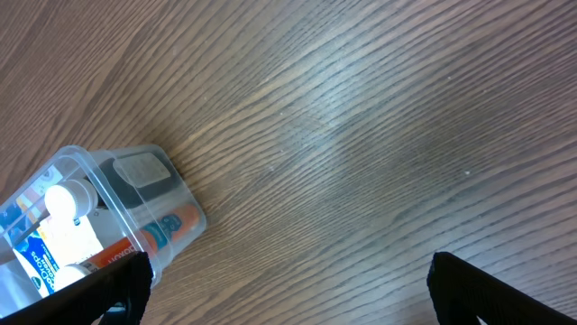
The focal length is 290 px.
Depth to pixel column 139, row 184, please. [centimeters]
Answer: Around 26 centimeters
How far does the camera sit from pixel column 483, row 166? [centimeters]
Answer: Around 23 centimeters
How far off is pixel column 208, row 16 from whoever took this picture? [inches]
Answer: Around 11 inches
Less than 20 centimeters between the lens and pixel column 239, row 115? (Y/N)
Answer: N
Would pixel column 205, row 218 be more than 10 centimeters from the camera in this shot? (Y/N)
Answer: Y
